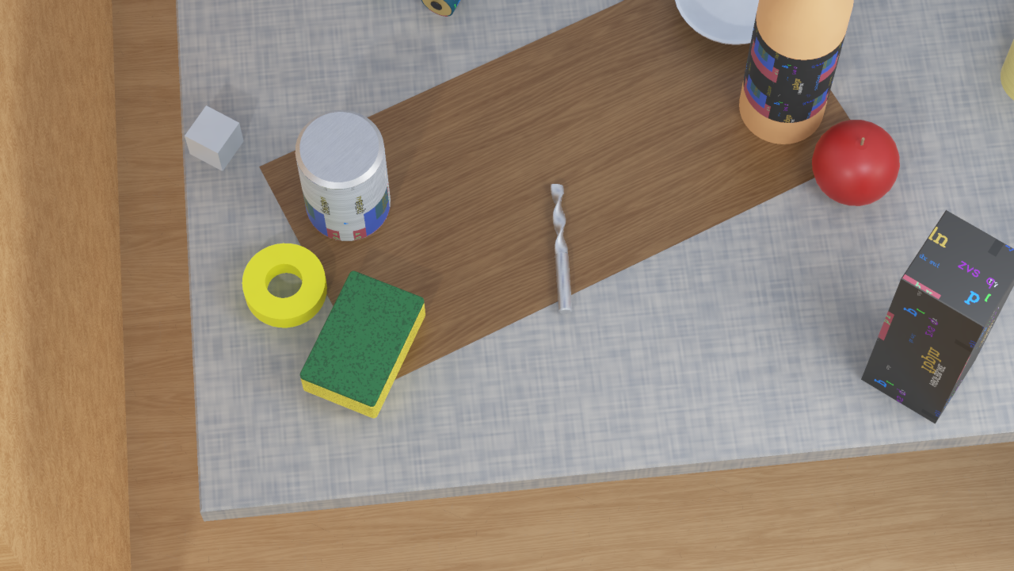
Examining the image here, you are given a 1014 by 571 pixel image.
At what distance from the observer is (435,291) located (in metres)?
1.884

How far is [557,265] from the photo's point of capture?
1.883 meters

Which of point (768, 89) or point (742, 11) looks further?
point (742, 11)

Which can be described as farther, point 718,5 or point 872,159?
point 718,5

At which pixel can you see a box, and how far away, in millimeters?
[941,316], 1669 millimeters

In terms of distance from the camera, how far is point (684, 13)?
1.969 metres

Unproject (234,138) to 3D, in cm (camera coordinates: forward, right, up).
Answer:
(192.0, -24.0, 12.9)

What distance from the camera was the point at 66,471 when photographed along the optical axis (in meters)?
2.124

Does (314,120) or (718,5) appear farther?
(718,5)

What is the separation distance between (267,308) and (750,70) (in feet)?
1.511

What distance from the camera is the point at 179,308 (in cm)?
262.5

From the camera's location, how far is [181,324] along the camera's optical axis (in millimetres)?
2617

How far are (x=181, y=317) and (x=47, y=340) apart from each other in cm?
53.5

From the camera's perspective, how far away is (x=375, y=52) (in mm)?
1981

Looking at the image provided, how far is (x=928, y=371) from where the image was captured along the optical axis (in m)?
1.760

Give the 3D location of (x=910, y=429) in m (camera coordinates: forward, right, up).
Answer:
(1.832, 0.338, -0.121)

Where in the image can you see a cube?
[214, 138]

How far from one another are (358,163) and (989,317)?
20.81 inches

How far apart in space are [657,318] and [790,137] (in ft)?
0.681
